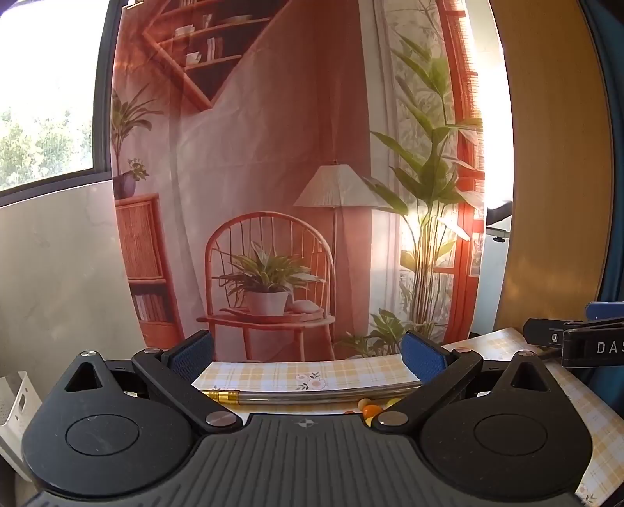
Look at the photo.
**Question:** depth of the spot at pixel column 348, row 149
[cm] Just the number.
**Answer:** 77.2

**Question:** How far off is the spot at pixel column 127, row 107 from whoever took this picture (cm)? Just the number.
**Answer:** 74.5

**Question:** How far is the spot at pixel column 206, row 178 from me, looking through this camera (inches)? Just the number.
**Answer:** 32.0

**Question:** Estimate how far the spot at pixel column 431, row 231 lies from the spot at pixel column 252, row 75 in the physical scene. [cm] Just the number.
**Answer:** 70.7

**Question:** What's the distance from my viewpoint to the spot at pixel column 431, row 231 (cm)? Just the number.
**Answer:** 82.9

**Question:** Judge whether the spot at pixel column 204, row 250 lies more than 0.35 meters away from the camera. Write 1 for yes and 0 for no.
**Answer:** 1

